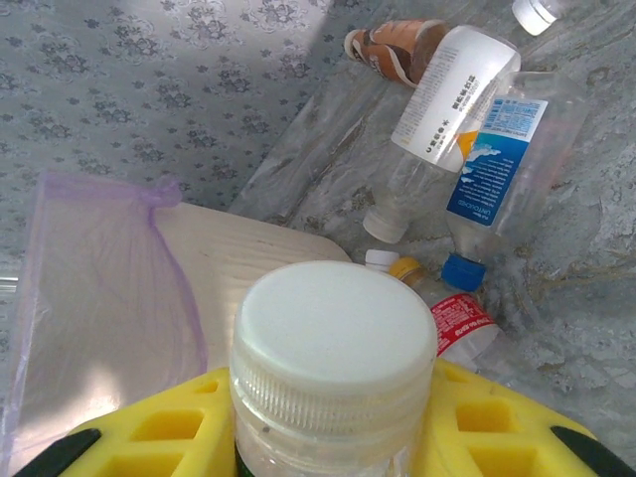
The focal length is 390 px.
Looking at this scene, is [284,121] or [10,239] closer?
[284,121]

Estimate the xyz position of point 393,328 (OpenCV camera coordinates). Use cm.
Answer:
(1.3, 1.6, 6.8)

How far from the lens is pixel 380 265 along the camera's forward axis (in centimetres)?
36.1

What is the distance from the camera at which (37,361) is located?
229 millimetres

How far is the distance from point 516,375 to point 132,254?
0.990ft

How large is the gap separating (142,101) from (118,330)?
386 millimetres

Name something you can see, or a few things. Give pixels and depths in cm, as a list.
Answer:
- white-labelled bottle (452, 94): 29.8 cm
- white screw cap (333, 338): 6.5 cm
- blue-labelled bottle (494, 164): 27.2 cm

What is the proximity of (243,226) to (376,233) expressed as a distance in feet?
0.424

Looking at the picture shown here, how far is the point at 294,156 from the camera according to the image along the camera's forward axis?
22.73 inches

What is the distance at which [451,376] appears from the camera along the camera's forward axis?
8.2 cm

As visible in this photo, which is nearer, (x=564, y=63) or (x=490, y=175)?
(x=490, y=175)

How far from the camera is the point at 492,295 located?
318 millimetres

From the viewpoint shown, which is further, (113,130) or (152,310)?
(113,130)

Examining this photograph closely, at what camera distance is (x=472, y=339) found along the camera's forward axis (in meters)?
0.276

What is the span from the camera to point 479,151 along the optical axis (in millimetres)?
283

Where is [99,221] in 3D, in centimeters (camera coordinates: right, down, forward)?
(-16.1, -1.3, 28.2)

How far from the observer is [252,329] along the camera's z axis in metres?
0.065

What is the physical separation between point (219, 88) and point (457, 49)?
1.182 feet
